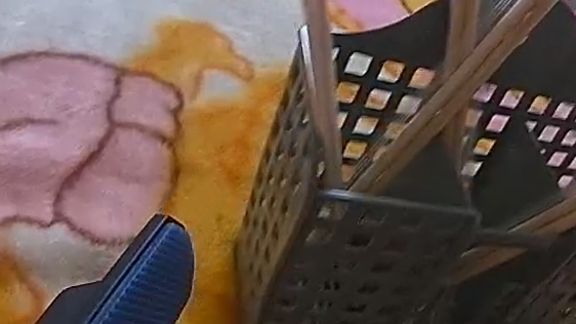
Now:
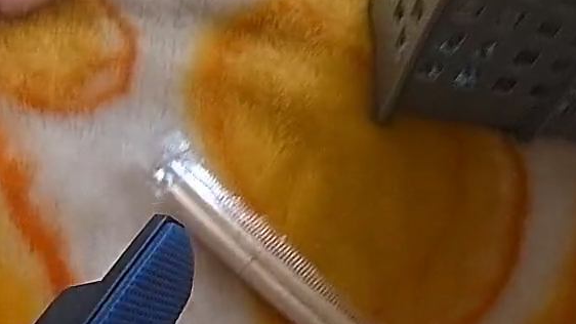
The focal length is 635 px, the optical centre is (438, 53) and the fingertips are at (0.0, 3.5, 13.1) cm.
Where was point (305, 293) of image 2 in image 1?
out of view
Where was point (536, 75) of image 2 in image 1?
[369, 318]
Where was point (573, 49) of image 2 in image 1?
[395, 298]
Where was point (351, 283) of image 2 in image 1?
out of view
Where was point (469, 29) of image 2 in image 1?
[301, 293]
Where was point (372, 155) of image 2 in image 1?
out of view
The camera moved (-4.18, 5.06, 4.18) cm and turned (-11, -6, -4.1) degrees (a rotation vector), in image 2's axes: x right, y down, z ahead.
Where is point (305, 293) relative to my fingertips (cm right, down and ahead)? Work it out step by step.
Same point in image 1: out of view, so can't triangulate
Estimated depth ~ 16.0 cm
Right of the camera ~ -3.6 cm
Down from the camera ~ 6.5 cm
From the fingertips = (right, down, depth) - fingertips = (-3.6, 6.5, 16.0) - (0.0, 3.5, 13.1) = (-3.6, 3.0, 2.9) cm
Is that point where the fingertips would close? no
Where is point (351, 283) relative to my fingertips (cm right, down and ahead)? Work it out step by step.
Same point in image 1: out of view, so can't triangulate
Estimated depth ~ 17.0 cm
Right of the camera ~ -2.5 cm
Down from the camera ~ 6.5 cm
From the fingertips = (right, down, depth) - fingertips = (-2.5, 6.5, 17.0) - (0.0, 3.5, 13.1) = (-2.5, 3.0, 3.9) cm
Is that point where the fingertips would close? no
